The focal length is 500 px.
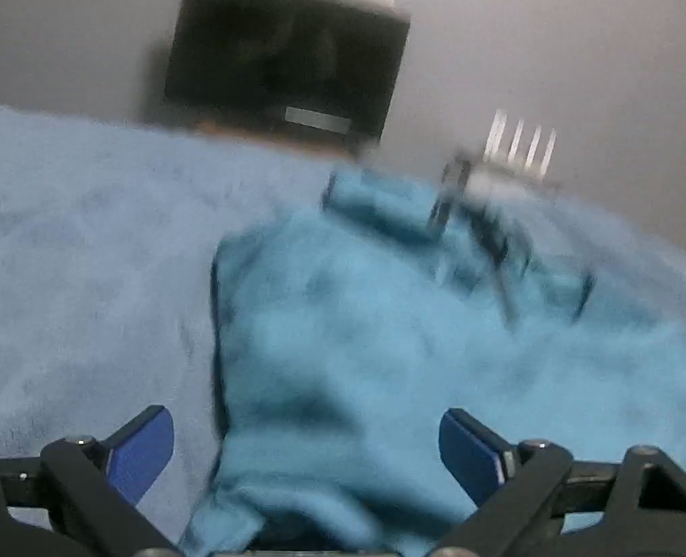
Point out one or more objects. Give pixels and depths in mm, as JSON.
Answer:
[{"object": "dark screen", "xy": [286, 52], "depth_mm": 1589}, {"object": "teal garment", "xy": [394, 330], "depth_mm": 316}]

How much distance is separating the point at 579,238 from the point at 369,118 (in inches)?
40.77

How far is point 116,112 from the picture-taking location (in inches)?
67.43

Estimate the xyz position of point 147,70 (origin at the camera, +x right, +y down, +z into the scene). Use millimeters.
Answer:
(-710, -788, 1677)

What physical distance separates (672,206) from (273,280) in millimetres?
2519

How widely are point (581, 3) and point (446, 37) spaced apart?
67.1 centimetres

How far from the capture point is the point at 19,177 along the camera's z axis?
1.355ft

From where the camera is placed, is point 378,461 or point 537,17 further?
point 537,17

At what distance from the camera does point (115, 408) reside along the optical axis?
0.756ft

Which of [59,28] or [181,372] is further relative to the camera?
[59,28]

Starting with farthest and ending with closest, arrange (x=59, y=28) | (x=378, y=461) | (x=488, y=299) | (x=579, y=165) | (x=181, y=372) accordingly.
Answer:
(x=579, y=165)
(x=59, y=28)
(x=488, y=299)
(x=181, y=372)
(x=378, y=461)

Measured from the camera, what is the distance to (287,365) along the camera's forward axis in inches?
9.41

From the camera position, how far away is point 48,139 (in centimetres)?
56.9

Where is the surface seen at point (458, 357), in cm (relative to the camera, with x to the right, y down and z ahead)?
(7.7, 5.2, 33.0)

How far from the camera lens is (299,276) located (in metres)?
0.347

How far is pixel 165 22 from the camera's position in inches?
64.07

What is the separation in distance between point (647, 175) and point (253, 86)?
180.8 cm

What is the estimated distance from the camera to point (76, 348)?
0.257 m
